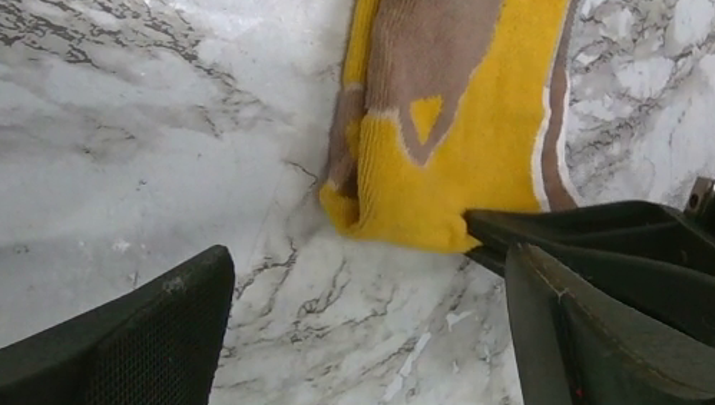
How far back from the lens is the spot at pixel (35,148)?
Roughly 16.0 cm
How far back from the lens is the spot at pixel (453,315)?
Roughly 28.7 cm
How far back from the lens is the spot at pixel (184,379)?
Roughly 11.6 cm
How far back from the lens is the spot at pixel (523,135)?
Roughly 26.8 cm
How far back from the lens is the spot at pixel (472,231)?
Roughly 24.2 cm
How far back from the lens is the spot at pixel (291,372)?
Roughly 23.0 cm
